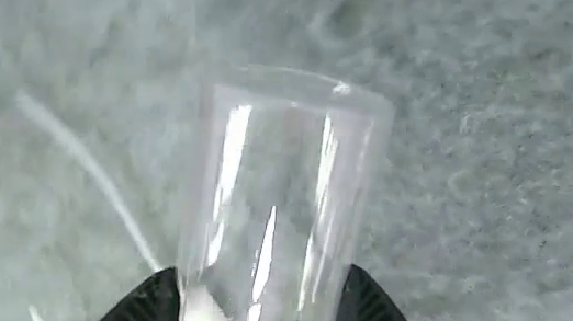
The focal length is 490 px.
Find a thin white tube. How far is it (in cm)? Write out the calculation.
Position in the image: (99, 172)
Endpoints: (22, 91), (149, 245)
Size in pixels = sqrt((149 - 22)^2 + (245 - 91)^2) = 200 px
Real size ≈ 8.4 cm
Depth = focal length * real size / size in pixels = 490 * 8.4 / 200 = 20.6 cm
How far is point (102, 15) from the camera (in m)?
0.199
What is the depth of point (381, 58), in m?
0.197
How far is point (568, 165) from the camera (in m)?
0.204
